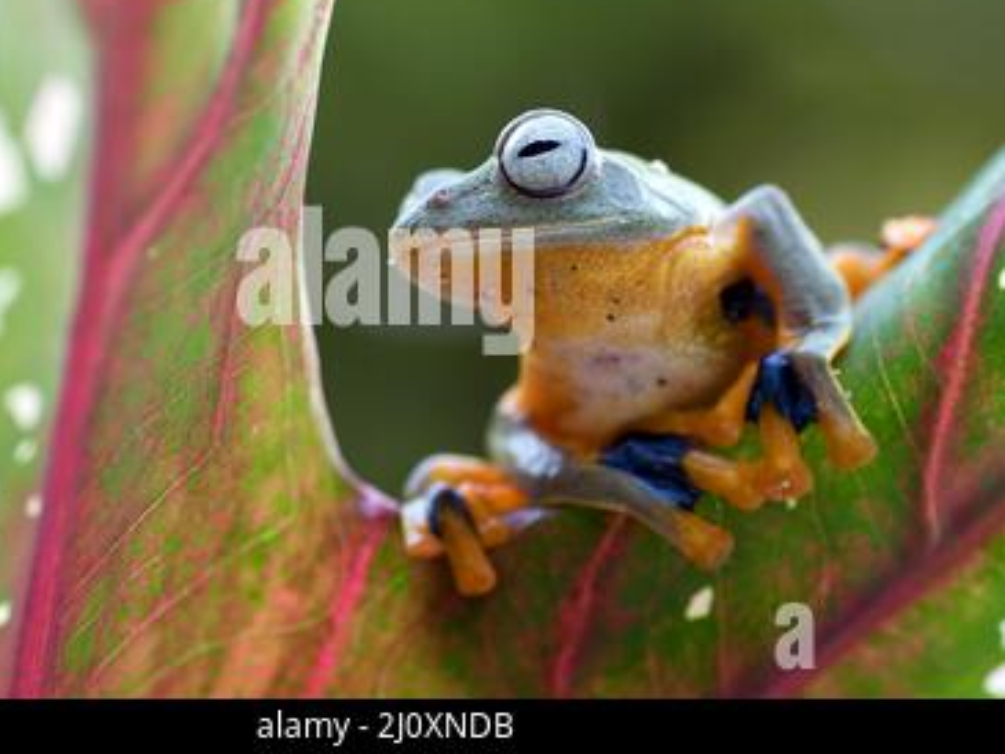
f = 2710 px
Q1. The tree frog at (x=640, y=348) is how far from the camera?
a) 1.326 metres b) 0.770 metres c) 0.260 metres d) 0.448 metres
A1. c

